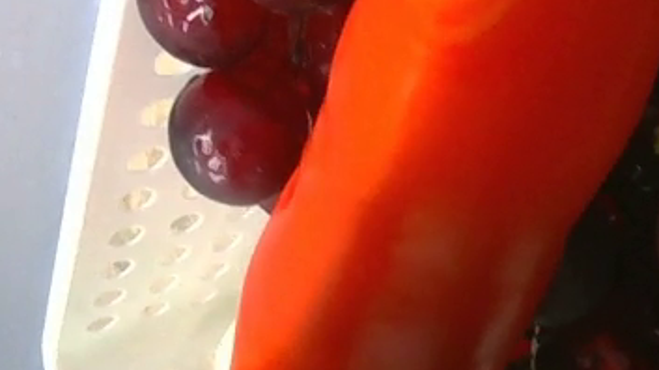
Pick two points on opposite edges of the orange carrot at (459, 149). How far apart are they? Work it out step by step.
Real size ≈ 2.9 cm
Opposite edges: (325, 98), (588, 199)
Size in pixels = √((588 - 325)² + (199 - 98)²) = 282 px
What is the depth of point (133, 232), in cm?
19.7
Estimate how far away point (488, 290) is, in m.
0.09
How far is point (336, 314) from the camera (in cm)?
9.5
